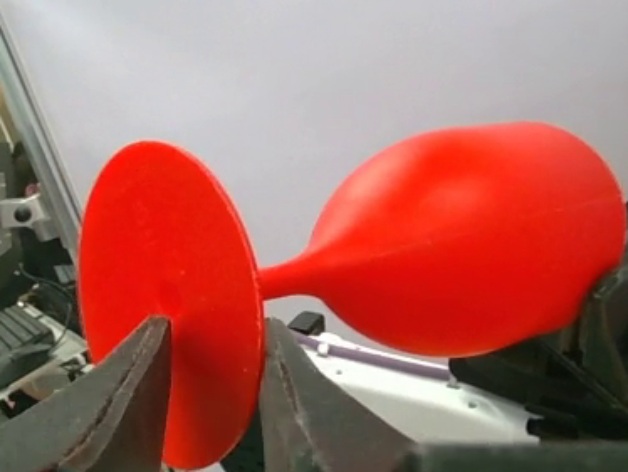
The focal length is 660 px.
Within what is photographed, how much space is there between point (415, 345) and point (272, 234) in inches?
25.57

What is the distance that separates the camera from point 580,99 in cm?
72.5

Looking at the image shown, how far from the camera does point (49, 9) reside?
81.8 cm

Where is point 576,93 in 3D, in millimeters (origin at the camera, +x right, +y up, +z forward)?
(275, 150, 723)

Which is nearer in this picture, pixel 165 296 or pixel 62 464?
pixel 62 464

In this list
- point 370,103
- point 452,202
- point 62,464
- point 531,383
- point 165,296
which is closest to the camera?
point 62,464

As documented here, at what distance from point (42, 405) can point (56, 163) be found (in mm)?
865

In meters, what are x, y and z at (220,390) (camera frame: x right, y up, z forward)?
(-0.020, -0.033, 0.139)

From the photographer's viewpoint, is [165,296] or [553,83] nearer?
[165,296]

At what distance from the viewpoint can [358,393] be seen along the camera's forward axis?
45.0 cm

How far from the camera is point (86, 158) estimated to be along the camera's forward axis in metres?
0.877

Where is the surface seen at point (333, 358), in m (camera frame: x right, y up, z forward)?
(0.013, -0.090, 0.482)

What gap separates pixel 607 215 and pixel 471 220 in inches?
2.51

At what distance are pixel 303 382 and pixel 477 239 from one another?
0.368 feet

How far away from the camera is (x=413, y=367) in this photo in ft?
1.500

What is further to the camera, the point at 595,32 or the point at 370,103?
the point at 370,103

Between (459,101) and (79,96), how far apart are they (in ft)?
1.589

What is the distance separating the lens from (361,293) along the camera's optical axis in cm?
19.0

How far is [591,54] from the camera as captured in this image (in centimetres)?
70.8

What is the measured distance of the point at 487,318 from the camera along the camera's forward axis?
0.212m

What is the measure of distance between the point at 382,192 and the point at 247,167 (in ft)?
2.098

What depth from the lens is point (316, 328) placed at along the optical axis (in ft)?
1.699

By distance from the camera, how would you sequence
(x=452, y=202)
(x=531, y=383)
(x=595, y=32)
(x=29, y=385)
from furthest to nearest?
(x=29, y=385) → (x=595, y=32) → (x=531, y=383) → (x=452, y=202)
